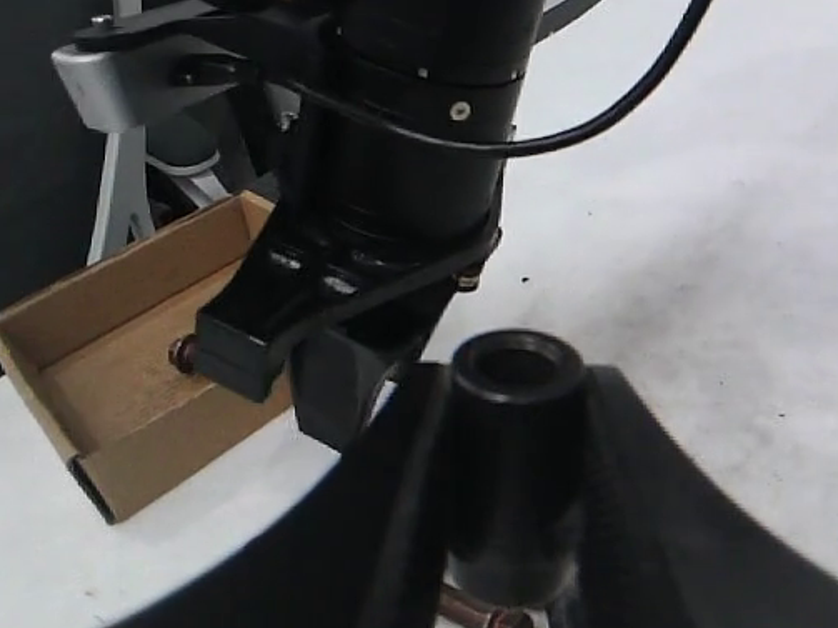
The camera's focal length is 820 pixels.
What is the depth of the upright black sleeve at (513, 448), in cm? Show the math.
Physical span ≈ 3.6 cm
Opposite edges: (499, 604), (524, 331)
Span in pixels = √((524 - 499)² + (604 - 331)²) = 274 px
Depth = focal length · physical span / span in pixels = 820 · 3.6 / 274 = 10.8 cm
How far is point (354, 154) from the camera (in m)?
0.23
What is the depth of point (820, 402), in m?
0.33
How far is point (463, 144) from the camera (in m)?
0.23
